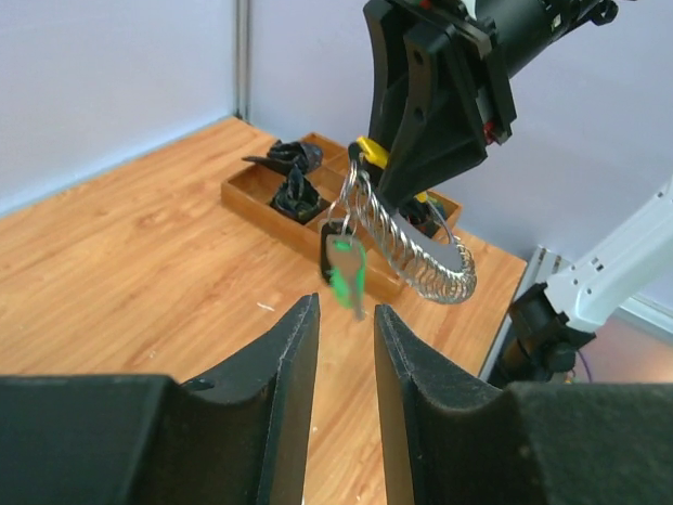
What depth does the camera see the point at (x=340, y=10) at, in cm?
That's 77.4 cm.
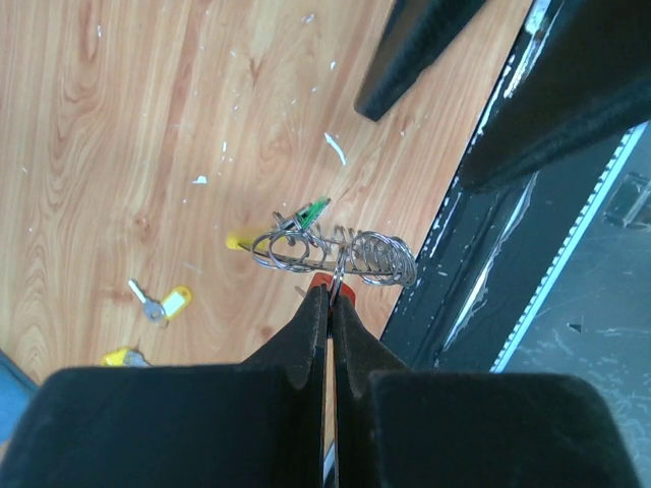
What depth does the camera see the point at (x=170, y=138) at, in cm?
That's 38.3 cm.
